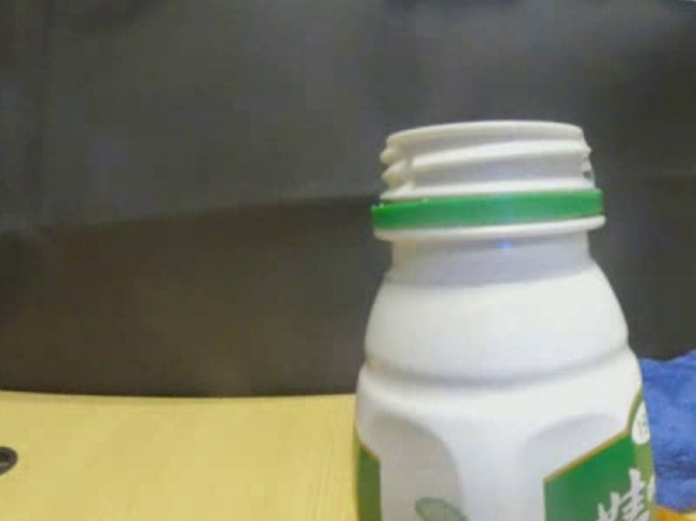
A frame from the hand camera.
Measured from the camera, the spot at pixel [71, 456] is 32 cm away.
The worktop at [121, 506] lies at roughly 26 cm from the camera.
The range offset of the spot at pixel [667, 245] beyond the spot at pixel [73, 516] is 9 cm.
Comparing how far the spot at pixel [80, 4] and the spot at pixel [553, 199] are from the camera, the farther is the spot at pixel [80, 4].
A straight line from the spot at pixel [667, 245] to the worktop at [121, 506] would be 40 cm long.
